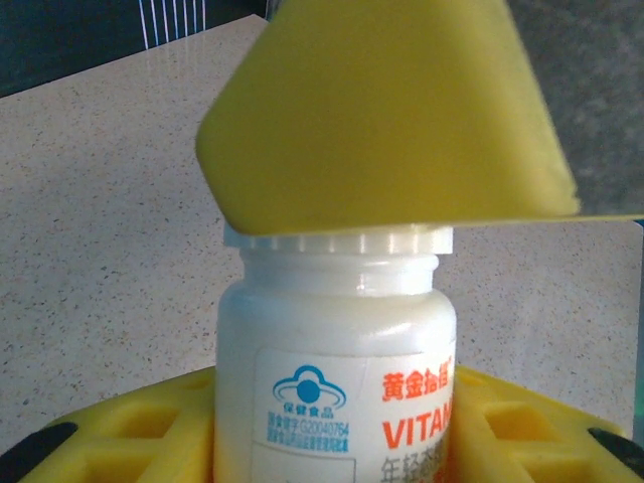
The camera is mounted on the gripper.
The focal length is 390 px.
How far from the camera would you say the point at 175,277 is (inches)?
About 13.3 inches.
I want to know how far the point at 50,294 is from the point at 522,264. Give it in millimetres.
About 461 millimetres.
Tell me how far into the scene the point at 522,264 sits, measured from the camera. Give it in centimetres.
About 44.1 centimetres.
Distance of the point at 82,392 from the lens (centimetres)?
About 26.8 centimetres.
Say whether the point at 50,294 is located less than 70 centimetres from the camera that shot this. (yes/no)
Yes.
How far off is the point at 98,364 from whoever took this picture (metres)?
About 0.281 metres.
